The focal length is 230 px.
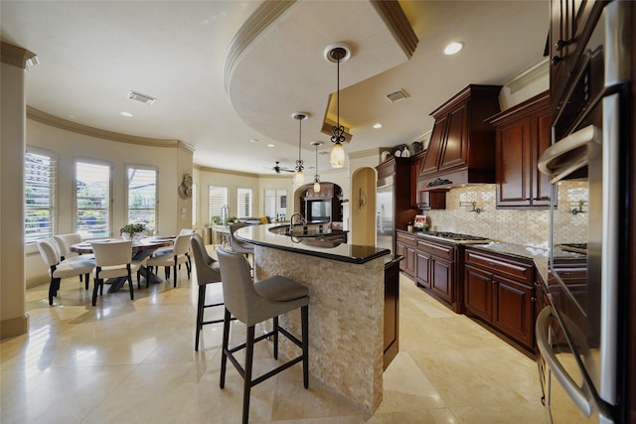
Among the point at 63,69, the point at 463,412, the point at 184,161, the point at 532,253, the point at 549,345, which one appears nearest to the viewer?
the point at 549,345

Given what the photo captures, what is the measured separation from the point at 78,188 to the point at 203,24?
447cm

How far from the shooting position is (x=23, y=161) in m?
2.33

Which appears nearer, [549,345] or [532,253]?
[549,345]

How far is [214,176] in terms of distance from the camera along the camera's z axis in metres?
8.53

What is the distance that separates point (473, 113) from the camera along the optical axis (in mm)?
2764

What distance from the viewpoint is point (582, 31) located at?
2.11ft

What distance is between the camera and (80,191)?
4.37 metres

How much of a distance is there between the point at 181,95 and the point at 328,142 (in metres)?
2.26

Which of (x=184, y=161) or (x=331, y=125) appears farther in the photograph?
(x=184, y=161)

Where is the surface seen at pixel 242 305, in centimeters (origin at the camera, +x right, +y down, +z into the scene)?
(-47, 59, 144)

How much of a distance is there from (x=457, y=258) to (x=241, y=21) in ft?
10.8

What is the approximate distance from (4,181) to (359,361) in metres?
3.63

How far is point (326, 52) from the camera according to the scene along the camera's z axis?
1734 millimetres

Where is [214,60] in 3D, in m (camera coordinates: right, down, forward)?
(-1.08, -1.58, 2.36)

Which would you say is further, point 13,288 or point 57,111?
point 57,111

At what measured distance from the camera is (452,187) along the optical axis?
345 centimetres

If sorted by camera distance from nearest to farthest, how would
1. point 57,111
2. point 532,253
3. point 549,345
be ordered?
point 549,345
point 532,253
point 57,111

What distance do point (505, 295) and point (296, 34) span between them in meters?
2.90

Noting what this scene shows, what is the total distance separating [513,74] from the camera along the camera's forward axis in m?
2.49

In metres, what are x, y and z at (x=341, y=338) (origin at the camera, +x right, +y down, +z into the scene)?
(0.16, 0.89, 1.61)

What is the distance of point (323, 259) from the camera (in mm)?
1690

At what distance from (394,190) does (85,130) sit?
6080mm
